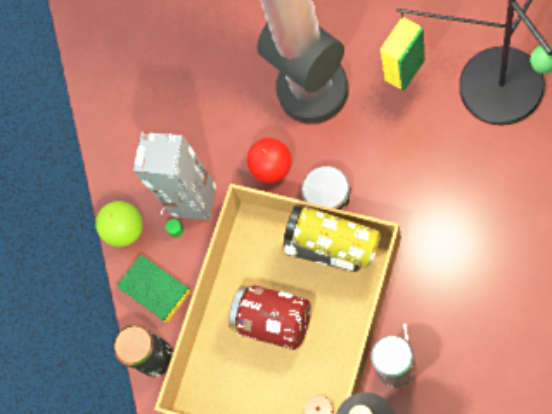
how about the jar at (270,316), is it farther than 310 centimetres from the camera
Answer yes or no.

No

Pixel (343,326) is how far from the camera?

About 154 centimetres

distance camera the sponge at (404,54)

About 143 centimetres

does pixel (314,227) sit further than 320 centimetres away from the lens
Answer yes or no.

No

